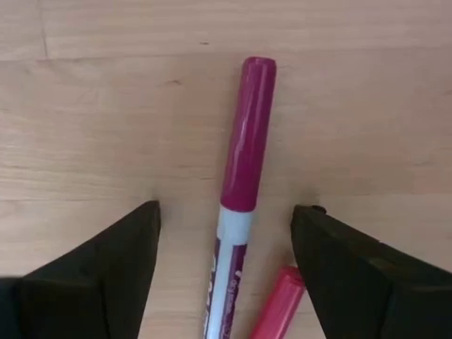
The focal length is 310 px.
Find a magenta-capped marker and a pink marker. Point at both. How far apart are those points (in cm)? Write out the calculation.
Magenta-capped marker: pixel (242, 160), depth ≈ 8.6 cm
Pink marker: pixel (275, 304), depth ≈ 9.9 cm
Offset across the image ≈ 4.8 cm
Depth offset = 9.9 − 8.6 = 1.3 cm
Straight-line distance = √(offset across the image² + depth offset²) = √(4.8² + 1.3²) = 5.0 cm
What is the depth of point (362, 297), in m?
0.067
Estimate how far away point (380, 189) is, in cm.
9.4
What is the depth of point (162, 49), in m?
0.087
